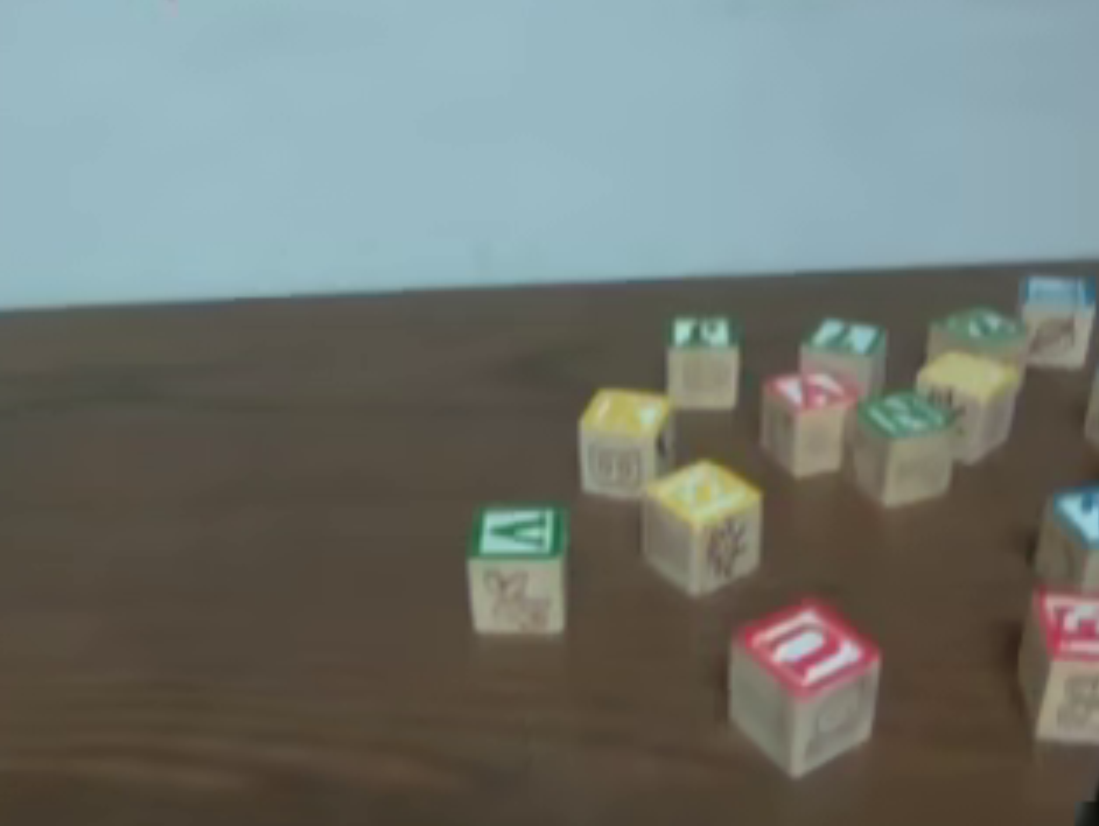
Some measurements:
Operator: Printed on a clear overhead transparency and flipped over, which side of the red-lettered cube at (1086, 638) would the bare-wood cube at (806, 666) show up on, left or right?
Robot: right
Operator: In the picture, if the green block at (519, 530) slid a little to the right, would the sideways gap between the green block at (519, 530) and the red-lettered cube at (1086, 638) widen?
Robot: no
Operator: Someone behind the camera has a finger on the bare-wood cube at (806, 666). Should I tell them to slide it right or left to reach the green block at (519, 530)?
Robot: left
